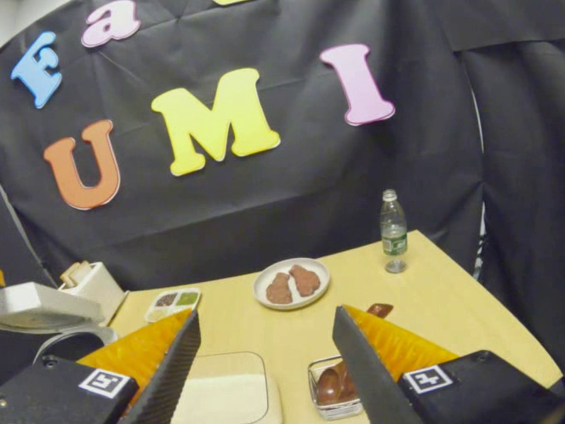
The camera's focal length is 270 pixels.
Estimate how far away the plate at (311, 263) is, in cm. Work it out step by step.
True size ≈ 20.4 cm
Opposite edges: (253, 290), (329, 277)
Size in the image = √((329 - 253)² + (290 - 277)²) = 77 px
Depth = focal length · true size / size in the image = 270 · 20.4 / 77 = 71.5 cm
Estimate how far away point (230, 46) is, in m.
0.747
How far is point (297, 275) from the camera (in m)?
0.719
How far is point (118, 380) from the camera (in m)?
0.063
